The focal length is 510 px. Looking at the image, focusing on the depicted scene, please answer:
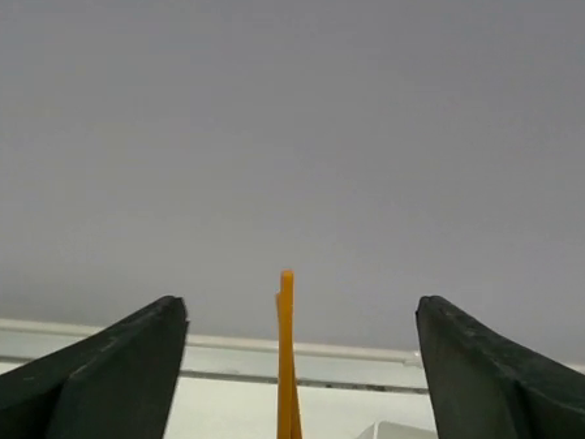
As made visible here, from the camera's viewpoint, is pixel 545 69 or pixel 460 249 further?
pixel 460 249

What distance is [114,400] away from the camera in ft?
0.342

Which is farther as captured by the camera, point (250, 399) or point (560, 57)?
point (250, 399)

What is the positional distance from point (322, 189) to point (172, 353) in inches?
8.12

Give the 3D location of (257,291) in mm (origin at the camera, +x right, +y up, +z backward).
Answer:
(-26, -53, -379)

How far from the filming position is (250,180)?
33.3cm

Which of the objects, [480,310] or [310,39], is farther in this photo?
[480,310]

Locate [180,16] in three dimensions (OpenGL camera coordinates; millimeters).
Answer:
(-59, 107, -279)

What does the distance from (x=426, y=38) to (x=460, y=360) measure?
0.216m

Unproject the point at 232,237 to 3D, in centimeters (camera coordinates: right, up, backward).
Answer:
(-4.1, -1.3, -35.9)

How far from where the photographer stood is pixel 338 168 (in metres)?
0.325

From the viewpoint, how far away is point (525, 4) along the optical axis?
0.267 m

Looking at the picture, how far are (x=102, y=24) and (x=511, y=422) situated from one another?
0.281 meters

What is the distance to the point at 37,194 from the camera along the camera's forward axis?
34.7 cm

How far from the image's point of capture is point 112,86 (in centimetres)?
30.3

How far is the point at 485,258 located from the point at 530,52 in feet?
0.476

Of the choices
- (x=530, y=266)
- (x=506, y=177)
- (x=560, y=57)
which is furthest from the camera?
(x=530, y=266)

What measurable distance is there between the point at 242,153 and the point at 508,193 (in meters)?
0.175

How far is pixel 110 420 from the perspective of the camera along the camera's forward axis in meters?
0.102

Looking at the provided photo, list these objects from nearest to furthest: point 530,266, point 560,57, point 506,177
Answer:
point 560,57, point 506,177, point 530,266

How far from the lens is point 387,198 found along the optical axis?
1.103 ft

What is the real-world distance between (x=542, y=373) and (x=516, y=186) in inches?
10.57

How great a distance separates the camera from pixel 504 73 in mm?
286
